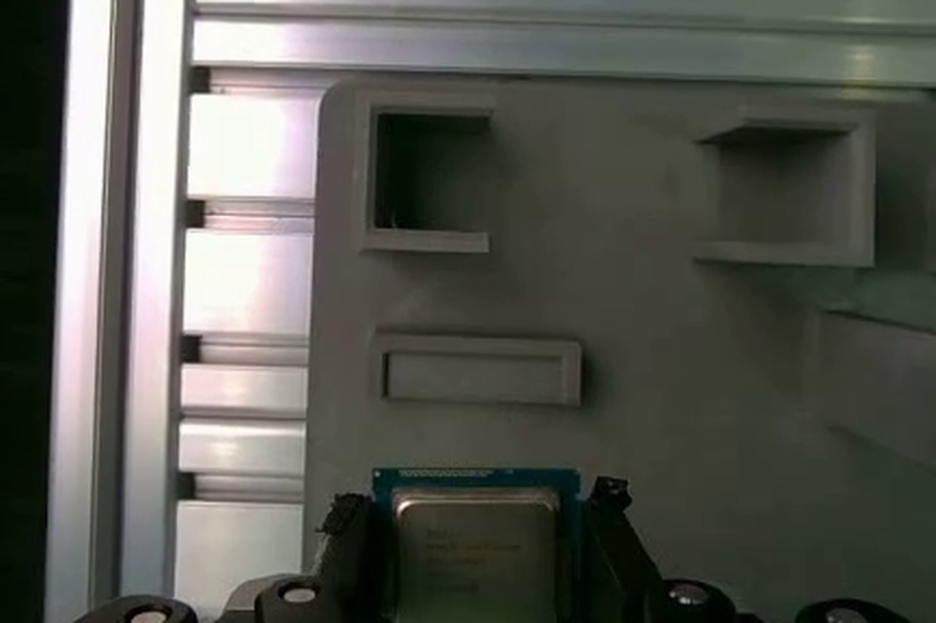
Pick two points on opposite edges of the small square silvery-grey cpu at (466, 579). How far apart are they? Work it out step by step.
True size ≈ 2.6 cm
Endpoints: (397, 579), (557, 579)
Size in the image = 557 - 397 = 160 px
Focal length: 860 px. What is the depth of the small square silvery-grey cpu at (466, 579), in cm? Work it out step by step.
Distance from the camera = focal length × true size / size in the image = 860 × 2.6 / 160 = 14.0 cm
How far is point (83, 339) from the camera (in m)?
0.251
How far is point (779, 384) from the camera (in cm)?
24.4
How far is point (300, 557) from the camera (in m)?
0.249
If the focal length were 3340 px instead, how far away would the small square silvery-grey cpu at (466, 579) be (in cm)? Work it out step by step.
Distance from the camera = focal length × true size / size in the image = 3340 × 2.6 / 160 = 54.3 cm
